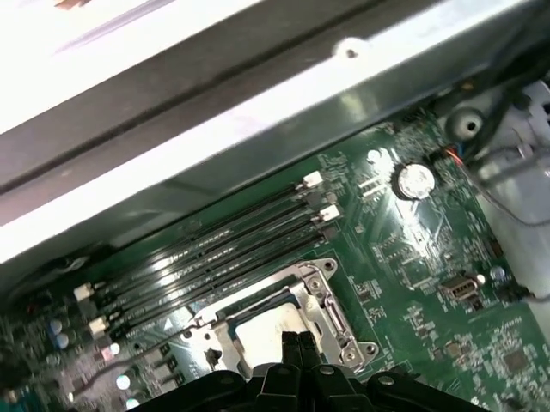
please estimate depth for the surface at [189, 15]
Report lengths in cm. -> It's 22.6 centimeters away.
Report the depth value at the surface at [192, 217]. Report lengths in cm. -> It's roughly 20.3 centimeters from the lens.
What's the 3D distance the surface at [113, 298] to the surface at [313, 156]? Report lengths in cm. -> 14.6 centimeters
